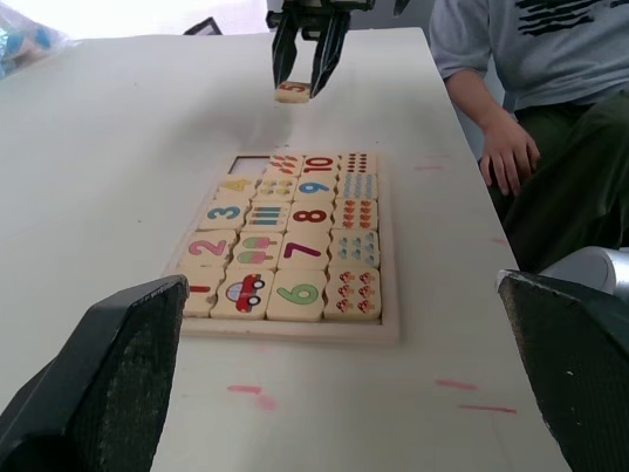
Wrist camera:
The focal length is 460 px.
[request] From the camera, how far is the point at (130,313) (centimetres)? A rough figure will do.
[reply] 7 centimetres.
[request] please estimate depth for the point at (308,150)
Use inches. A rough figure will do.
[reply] 15 inches.
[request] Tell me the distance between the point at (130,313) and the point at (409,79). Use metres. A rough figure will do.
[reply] 0.53 metres.
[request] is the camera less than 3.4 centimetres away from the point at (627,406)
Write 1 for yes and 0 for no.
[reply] 0
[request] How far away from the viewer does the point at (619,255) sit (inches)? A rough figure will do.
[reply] 16 inches.
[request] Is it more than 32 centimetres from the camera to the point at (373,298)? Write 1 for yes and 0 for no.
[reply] 0
